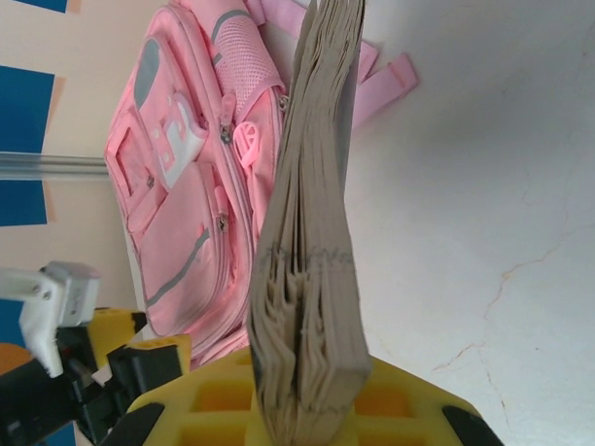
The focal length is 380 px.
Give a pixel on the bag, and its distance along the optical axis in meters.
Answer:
(187, 196), 0.391 meters

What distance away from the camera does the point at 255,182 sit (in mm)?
332

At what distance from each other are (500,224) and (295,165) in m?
0.187

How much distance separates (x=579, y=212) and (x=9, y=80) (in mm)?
727

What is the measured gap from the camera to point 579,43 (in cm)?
18.2

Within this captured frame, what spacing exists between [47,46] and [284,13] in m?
0.396

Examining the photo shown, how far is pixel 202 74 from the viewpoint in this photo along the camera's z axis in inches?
14.61

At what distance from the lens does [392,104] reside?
10.48 inches

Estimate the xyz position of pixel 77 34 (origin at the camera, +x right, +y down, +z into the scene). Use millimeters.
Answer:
(-308, -264, 530)

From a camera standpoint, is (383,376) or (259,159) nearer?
(383,376)

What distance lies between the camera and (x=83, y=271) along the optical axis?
28.1cm

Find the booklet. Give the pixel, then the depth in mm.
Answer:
[313,264], 60 mm

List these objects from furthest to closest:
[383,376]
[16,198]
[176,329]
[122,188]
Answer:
[16,198] > [122,188] > [176,329] > [383,376]

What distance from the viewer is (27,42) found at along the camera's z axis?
0.522 meters

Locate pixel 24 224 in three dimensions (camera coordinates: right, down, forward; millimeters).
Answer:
(-531, 4, 735)

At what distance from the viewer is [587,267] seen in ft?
0.606

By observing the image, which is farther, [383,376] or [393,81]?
[393,81]

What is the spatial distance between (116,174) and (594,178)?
1.848ft

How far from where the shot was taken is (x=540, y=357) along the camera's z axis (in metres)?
0.202
